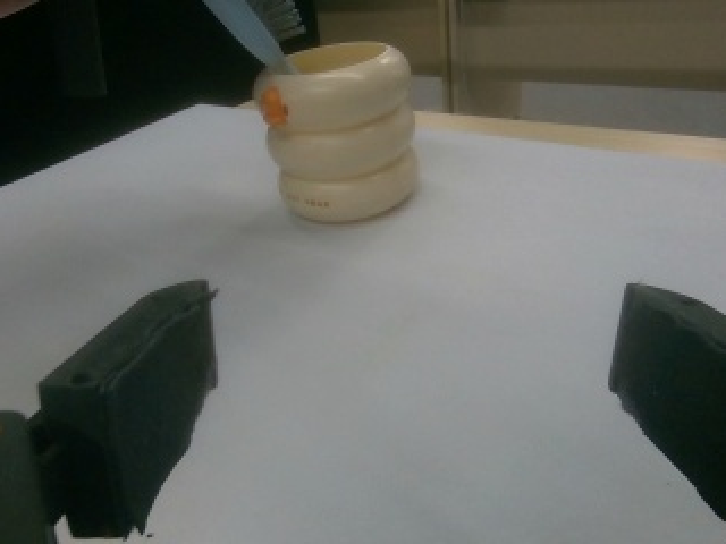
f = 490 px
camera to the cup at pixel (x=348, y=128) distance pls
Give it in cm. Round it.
Roughly 30 centimeters.

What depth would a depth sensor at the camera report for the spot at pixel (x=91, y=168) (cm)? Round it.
Roughly 49 centimeters.

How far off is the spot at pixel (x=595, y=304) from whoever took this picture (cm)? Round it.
Roughly 24 centimeters.

